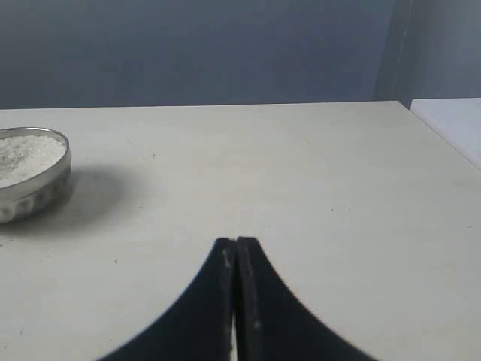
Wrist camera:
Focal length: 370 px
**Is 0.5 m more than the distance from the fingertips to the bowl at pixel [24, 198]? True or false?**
true

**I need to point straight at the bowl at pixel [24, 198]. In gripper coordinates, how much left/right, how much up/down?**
0.208 m left / 0.088 m down

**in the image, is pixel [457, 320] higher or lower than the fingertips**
lower

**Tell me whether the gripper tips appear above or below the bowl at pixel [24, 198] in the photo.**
below

